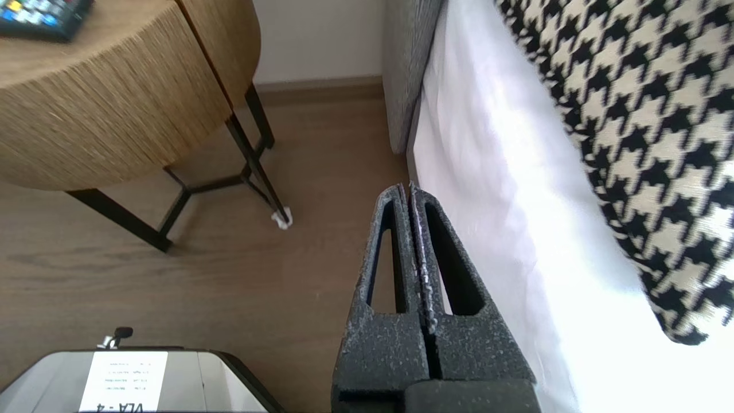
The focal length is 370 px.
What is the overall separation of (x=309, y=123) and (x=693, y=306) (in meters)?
0.90

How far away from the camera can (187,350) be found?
518mm

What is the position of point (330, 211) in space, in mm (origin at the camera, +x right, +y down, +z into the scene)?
(-88, 8, 871)

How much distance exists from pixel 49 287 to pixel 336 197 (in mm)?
655

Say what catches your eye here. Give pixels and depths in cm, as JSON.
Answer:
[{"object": "white mattress", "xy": [487, 183], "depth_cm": 31.2}]

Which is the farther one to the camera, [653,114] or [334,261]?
[334,261]

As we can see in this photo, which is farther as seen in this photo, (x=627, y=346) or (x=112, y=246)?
(x=112, y=246)

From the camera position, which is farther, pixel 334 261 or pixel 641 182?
pixel 334 261

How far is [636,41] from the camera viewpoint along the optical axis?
0.664 ft

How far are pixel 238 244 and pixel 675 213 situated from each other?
0.80m

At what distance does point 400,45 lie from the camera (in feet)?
1.83

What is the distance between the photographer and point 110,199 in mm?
631

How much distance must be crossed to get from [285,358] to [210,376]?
254mm

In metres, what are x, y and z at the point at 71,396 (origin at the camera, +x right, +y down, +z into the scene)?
(-0.401, 0.254, 0.496)

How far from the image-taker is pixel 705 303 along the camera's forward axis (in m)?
0.17

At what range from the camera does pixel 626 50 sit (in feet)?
0.67

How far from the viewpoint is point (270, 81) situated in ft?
3.25

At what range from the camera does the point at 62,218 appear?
860 mm
